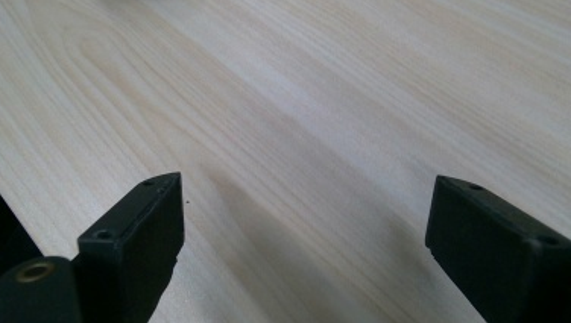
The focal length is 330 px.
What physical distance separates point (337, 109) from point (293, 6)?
5.7 cm

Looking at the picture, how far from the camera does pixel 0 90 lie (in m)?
0.154

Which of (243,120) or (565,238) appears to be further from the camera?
(243,120)

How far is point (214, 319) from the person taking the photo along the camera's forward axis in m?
0.113

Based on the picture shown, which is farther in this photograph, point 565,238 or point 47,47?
point 47,47

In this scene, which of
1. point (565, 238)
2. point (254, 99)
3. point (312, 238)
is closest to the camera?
point (565, 238)

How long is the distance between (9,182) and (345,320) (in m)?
0.148

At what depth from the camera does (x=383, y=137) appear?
130 millimetres

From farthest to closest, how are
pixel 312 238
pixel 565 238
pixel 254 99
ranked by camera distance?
1. pixel 254 99
2. pixel 312 238
3. pixel 565 238

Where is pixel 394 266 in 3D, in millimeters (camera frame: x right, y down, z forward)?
(37, 36, 114)

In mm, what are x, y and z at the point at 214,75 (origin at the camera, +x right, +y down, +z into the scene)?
(-31, -39, 146)

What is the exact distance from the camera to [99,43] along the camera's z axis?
158 millimetres

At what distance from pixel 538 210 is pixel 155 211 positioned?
0.125m

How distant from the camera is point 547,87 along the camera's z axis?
13.0 cm

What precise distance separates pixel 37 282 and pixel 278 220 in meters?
0.079

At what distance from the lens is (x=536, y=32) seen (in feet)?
0.453

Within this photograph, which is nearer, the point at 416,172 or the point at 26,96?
the point at 416,172

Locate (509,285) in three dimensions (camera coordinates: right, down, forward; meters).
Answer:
(0.045, 0.025, 0.068)

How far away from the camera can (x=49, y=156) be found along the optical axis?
0.140m

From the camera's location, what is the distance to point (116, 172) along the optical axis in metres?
0.135

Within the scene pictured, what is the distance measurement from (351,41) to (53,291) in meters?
0.136

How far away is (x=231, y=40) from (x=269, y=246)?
94mm

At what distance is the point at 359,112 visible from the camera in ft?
0.440
